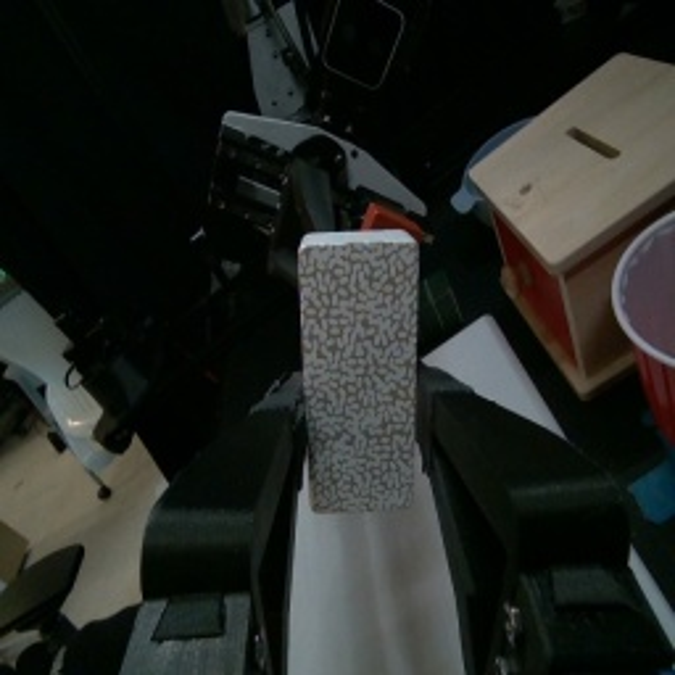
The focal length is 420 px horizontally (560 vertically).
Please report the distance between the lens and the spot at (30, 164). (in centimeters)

About 70.9 centimetres.

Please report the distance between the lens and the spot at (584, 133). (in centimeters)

About 30.1 centimetres.

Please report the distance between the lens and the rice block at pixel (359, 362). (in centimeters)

About 12.6 centimetres.

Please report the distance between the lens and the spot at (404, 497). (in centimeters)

About 13.5 centimetres.

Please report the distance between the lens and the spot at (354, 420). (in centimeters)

About 13.0 centimetres.

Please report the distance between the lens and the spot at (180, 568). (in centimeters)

About 7.1 centimetres.

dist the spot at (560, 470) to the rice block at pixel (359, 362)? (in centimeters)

About 6.1 centimetres.

